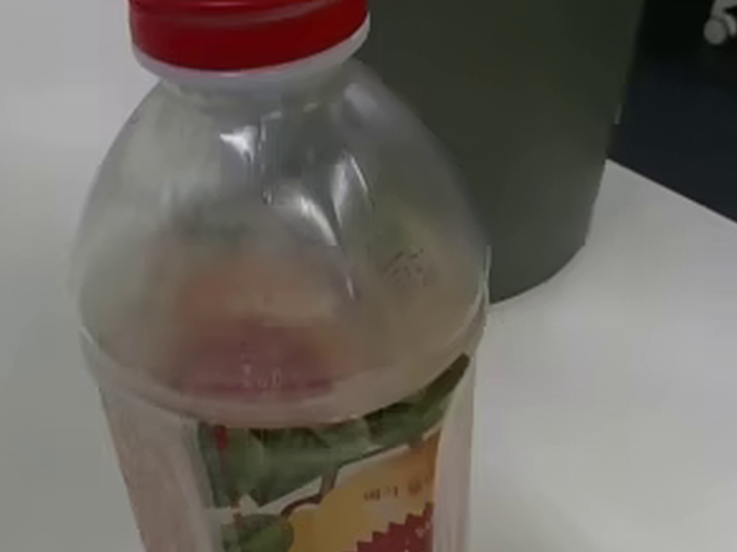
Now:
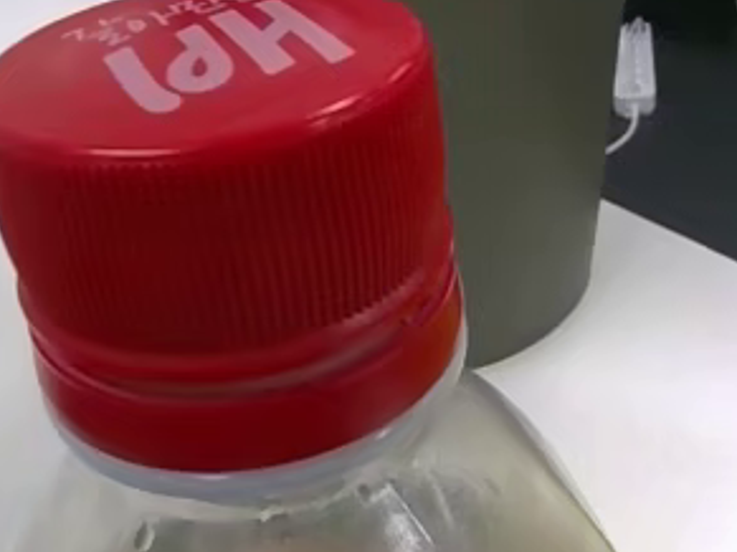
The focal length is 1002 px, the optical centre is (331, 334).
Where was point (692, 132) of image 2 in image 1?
[655, 150]
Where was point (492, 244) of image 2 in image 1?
[500, 172]
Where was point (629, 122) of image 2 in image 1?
hidden
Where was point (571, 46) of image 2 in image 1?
out of view
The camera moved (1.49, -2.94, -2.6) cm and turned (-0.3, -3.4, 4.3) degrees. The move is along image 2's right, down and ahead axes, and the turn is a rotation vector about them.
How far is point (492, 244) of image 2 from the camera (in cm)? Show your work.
In image 1: (500, 172)
Lens distortion: small
With the camera's turn undone = (500, 172) rotated by (0.3, 3.4, -4.3) degrees = (549, 150)
Shift in y = 150 - 244 = -94 px
Pixels from centre = 150 - 334 = -184 px
Depth = (focal length * move down - pixels from centre * move ahead) / shift = (1002 * (-2.94) - (-184) * (-2.6)) / (-94) = (-2945.88 - 478.4) / (-94) = -3424.28 / (-94) = 36.4 cm
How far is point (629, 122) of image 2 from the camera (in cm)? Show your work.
In image 1: hidden, so can't triangulate
Depth by eye ~ 188.7 cm
